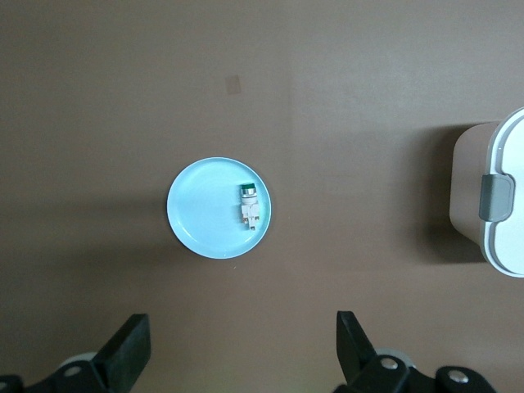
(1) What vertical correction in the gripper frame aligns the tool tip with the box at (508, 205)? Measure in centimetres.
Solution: Go 3.2 cm up.
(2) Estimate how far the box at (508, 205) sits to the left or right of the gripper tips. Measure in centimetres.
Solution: Estimate: 33.6 cm right.
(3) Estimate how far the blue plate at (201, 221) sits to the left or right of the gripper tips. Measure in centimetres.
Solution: Estimate: 10.8 cm left.
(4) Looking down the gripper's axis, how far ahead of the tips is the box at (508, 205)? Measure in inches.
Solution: Close to 10.3 in.
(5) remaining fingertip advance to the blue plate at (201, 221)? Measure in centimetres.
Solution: 42.0 cm more.
